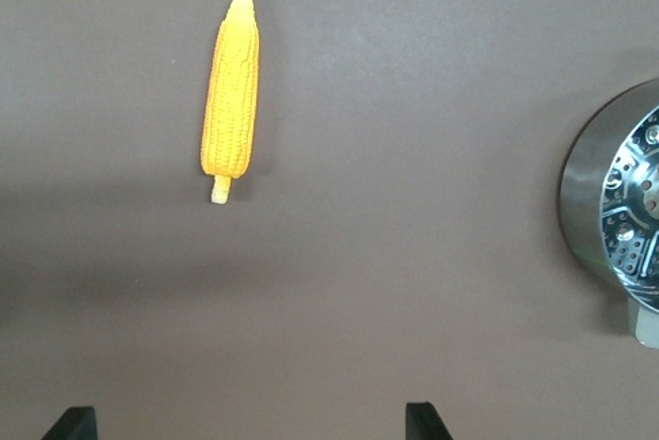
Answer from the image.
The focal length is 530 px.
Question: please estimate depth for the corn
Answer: about 495 mm

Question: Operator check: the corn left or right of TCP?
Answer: left

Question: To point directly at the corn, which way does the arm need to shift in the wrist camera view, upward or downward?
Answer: up

